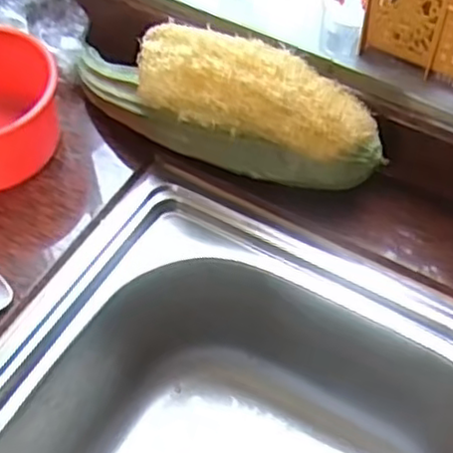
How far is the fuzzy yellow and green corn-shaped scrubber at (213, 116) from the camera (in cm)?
57.7
